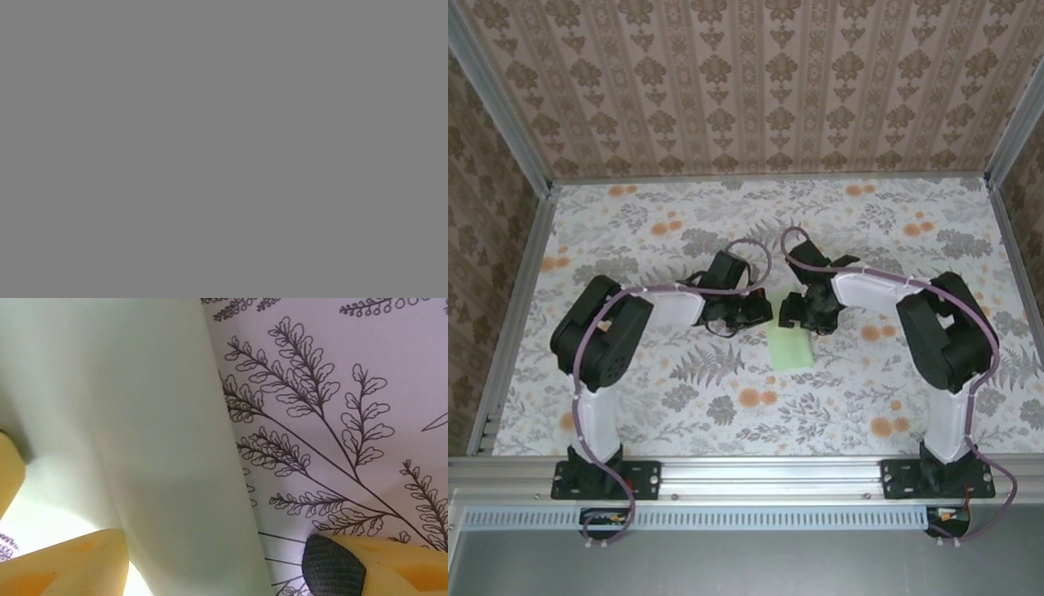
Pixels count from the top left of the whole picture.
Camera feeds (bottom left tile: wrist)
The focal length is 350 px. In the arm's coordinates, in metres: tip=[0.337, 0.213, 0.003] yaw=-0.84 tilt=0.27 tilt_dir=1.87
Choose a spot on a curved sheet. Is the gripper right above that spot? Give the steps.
Curved sheet: pixel (86, 373)
Going straight down, the gripper lands at: (227, 542)
Offset right in the picture: about -0.035 m
Offset up in the picture: about 0.045 m
Picture right, in the arm's axes = (cos(yaw), sin(yaw)) = (cos(-0.84), sin(-0.84)) = (0.667, -0.745)
Picture up, in the arm's axes = (-sin(yaw), cos(yaw)) = (0.745, 0.667)
Move = offset right * picture right + offset up * picture up = -0.035 * (0.667, -0.745) + 0.045 * (0.745, 0.667) = (0.010, 0.056) m
New position = tip + move = (0.337, 0.213) + (0.010, 0.056) = (0.347, 0.269) m
Distance to move = sqrt(0.010^2 + 0.056^2) = 0.057 m
Lined up (within 0.02 m)? 0.057 >= 0.02, so no
